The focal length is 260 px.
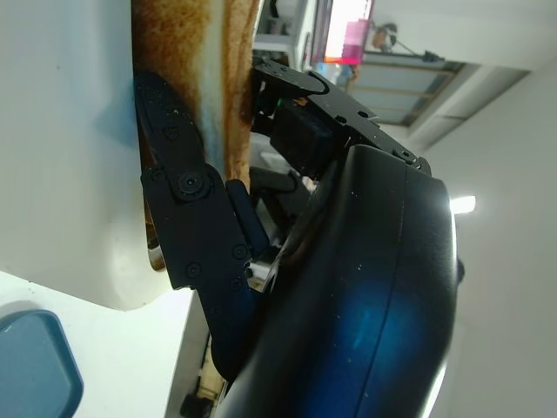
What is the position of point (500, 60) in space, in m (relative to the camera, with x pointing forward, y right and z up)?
(2.673, 2.431, 1.512)

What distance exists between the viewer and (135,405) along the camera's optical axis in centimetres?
41.5

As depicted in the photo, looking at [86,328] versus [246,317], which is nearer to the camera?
[246,317]

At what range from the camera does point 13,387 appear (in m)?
0.216

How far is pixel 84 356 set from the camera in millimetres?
295

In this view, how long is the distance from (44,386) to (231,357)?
0.313 m

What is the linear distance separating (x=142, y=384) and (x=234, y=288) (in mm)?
491

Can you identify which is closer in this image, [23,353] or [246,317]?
[246,317]

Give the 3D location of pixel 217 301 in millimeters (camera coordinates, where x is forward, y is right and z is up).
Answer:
(70, -14, -26)

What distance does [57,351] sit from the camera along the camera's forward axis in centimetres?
25.5

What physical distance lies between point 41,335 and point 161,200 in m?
0.271

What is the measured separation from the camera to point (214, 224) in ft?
0.244

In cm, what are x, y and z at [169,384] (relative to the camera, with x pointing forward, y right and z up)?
(52.6, -20.3, -36.4)

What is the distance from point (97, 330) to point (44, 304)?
0.292 feet

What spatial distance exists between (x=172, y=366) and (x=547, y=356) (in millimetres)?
2531

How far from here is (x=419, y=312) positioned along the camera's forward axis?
5.4cm

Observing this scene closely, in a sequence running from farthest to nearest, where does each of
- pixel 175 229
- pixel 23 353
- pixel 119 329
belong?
pixel 119 329
pixel 23 353
pixel 175 229

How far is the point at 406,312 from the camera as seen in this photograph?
5.3cm

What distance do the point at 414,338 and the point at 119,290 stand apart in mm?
103

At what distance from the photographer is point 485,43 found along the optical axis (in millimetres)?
2585

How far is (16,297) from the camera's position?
21.3 cm

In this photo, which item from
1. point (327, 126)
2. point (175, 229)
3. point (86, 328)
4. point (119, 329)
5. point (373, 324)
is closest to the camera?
point (373, 324)

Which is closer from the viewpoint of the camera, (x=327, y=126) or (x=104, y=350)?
(x=327, y=126)
